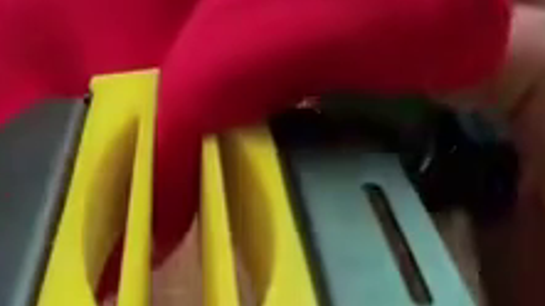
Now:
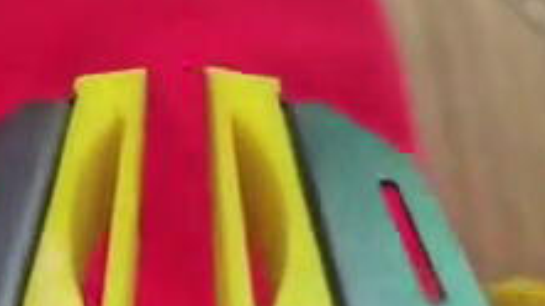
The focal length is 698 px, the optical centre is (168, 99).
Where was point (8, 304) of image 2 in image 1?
moved
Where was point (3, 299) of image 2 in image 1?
moved
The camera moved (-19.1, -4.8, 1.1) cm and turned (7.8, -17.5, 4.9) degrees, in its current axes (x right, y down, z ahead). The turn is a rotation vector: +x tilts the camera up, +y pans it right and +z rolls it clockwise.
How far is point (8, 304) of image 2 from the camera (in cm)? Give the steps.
Match in image 1: it moved, so can't triangulate
Depth: about 8.1 cm
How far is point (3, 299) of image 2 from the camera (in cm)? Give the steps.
Match in image 1: it moved, so can't triangulate
Depth: about 8.1 cm
